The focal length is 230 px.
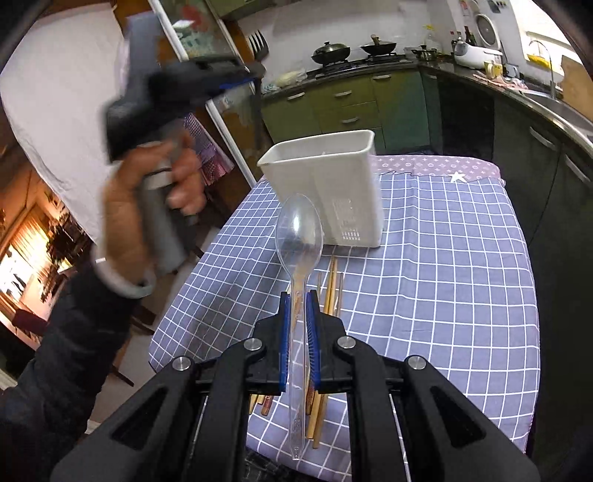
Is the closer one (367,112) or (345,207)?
(345,207)

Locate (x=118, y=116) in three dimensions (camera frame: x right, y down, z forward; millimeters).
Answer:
(-106, -76, 89)

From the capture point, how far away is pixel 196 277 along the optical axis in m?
0.43

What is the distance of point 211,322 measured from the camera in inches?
13.36

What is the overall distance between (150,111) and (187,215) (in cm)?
8.5

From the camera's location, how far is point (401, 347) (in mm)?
217

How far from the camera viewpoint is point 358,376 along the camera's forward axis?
6.2 cm

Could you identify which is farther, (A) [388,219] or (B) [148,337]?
(B) [148,337]

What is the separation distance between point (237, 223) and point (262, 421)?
1.321 ft

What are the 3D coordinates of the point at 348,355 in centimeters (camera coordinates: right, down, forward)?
(1.9, 3.9, 7.3)

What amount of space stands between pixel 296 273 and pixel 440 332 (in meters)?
0.20

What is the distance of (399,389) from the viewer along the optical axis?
0.06 m

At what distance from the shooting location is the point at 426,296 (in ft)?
0.80

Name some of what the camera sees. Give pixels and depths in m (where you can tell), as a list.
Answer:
- clear plastic spoon (299,237)
- blue checked cloth (445,267): 0.256 m
- white utensil holder (334,185): 0.258 m

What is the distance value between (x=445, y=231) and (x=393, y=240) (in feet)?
0.28

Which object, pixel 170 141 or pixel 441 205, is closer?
pixel 170 141

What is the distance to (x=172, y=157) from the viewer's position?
0.14m

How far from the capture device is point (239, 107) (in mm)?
1337
